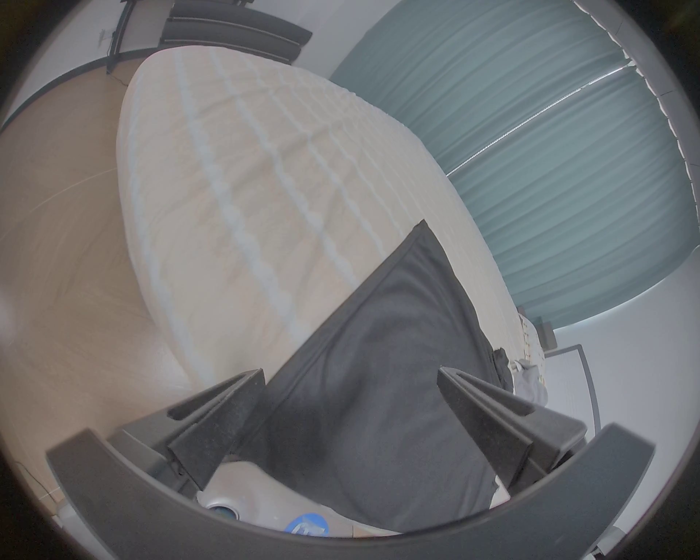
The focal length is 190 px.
what is distance of the surface at (521, 275) to the camera
=> approximately 127.1 cm
what is distance of the surface at (289, 329) to the camera
=> approximately 13.8 cm
what is distance of the surface at (226, 168) to the camera
=> approximately 14.4 cm
what is distance of the surface at (242, 190) to the camera
=> approximately 14.9 cm
